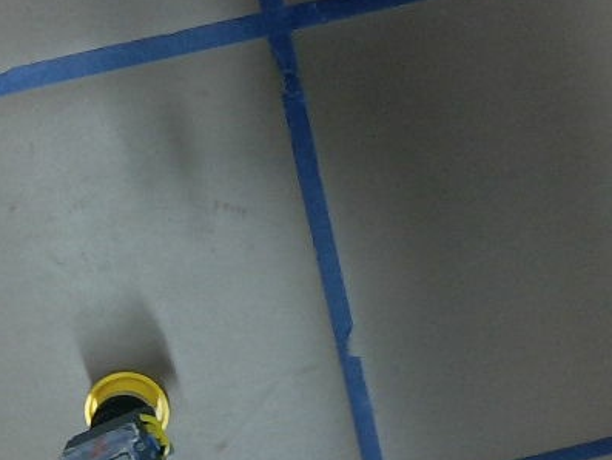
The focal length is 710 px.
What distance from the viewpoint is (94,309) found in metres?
0.315

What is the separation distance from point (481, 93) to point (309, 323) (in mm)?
128

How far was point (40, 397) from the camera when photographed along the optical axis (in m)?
0.320

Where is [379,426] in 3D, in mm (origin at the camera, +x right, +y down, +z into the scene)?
(35, 95, 349)

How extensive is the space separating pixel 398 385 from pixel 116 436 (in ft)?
0.456

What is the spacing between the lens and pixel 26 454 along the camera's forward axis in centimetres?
32.5

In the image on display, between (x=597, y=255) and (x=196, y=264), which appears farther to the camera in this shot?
(x=597, y=255)

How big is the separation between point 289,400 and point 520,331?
114 millimetres

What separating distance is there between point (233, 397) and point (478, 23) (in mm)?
199

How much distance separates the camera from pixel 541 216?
336 mm

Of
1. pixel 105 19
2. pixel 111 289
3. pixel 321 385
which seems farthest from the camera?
pixel 321 385

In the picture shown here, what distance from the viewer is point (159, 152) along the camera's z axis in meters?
0.304

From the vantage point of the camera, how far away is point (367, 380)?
1.123 feet

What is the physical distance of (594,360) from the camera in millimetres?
357

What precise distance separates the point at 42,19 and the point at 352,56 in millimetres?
130

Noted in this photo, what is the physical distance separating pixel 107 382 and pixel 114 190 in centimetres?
8.8

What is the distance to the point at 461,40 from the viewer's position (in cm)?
31.3

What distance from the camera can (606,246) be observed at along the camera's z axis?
1.129 feet

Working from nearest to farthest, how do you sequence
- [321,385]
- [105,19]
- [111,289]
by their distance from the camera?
[105,19] → [111,289] → [321,385]

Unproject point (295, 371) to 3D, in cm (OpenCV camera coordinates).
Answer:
(-0.5, 6.6, 33.5)

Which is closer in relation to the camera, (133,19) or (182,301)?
(133,19)

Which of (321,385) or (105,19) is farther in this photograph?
(321,385)

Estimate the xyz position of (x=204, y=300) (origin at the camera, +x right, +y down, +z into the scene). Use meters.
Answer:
(-0.046, 0.032, 0.321)
